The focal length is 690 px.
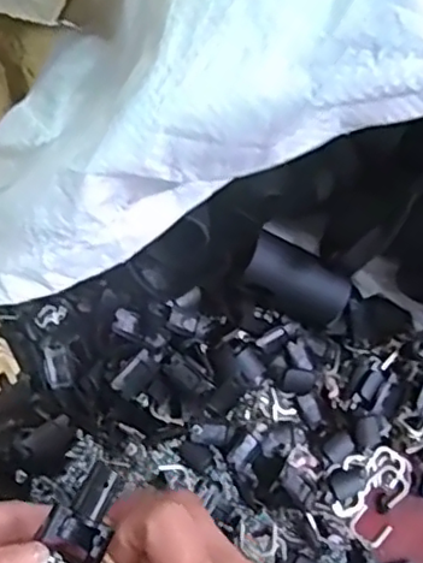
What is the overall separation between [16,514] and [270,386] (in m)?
0.151

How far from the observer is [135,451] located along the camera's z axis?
33.8 cm

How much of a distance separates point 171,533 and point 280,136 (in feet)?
0.489

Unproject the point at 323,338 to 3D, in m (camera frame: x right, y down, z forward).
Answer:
(0.059, 0.032, 0.375)

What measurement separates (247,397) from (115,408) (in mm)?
69

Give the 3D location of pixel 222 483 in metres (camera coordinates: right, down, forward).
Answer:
(0.005, 0.104, 0.349)

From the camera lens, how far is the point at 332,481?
1.173ft

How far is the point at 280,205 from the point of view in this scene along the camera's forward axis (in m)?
0.360

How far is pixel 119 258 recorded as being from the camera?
0.967 feet

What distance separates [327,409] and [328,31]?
0.690 ft

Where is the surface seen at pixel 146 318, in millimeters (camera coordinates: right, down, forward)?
(-33, 19, 346)

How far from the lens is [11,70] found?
362mm

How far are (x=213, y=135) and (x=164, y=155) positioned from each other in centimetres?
1.9

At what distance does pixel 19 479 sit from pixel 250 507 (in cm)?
11.7

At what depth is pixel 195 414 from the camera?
34.4 cm

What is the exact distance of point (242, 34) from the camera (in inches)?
8.64

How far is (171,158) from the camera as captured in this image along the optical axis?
9.30 inches

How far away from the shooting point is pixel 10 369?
33.0cm
